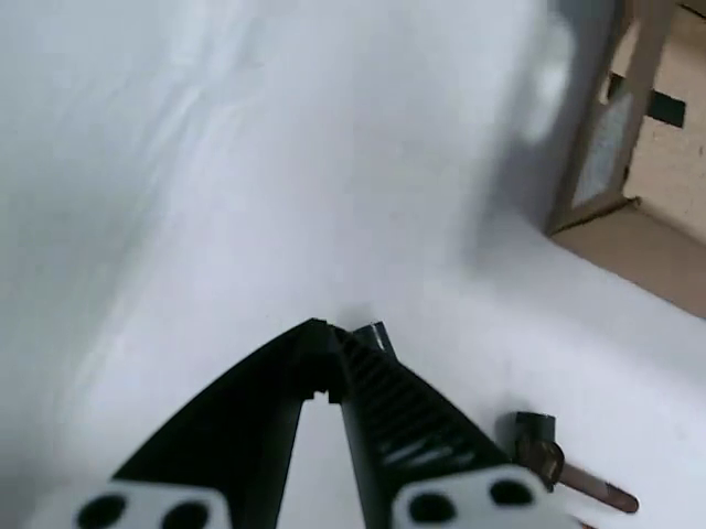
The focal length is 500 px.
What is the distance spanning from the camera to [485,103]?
0.279 m

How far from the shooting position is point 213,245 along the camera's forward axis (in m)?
0.236

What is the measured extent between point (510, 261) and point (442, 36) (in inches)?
5.25

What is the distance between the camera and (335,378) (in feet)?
0.387

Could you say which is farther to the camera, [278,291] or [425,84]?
[425,84]

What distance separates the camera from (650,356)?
262 mm

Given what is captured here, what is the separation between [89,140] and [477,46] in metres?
0.212

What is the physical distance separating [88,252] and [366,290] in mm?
128

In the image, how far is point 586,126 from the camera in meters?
0.274

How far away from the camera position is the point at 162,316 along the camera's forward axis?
22.5 centimetres

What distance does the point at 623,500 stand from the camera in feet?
0.764

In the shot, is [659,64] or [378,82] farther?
[378,82]

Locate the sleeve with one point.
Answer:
(372, 334)

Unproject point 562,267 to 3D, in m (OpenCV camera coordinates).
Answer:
(0.110, 0.001, 0.265)

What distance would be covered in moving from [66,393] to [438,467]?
188 millimetres

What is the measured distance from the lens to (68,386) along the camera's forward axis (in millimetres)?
213

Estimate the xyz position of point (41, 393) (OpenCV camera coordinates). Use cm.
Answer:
(-13.2, 5.4, 21.0)

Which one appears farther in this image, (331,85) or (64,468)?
(331,85)
